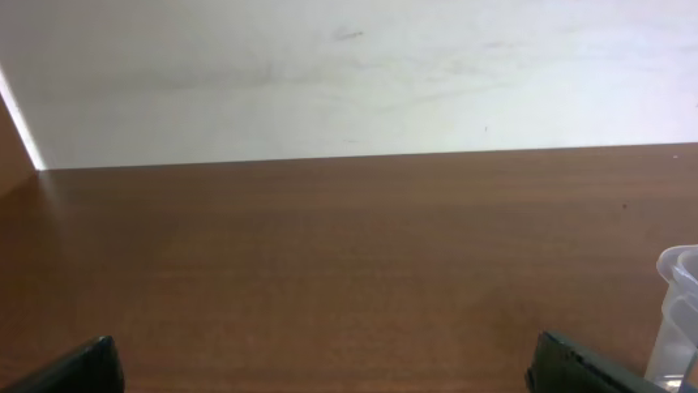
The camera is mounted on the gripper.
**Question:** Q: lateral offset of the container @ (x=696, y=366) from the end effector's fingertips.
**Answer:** Roughly 18.5 centimetres right.

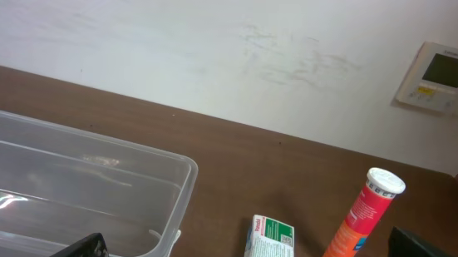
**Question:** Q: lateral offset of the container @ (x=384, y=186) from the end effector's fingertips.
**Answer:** Roughly 13.2 centimetres right.

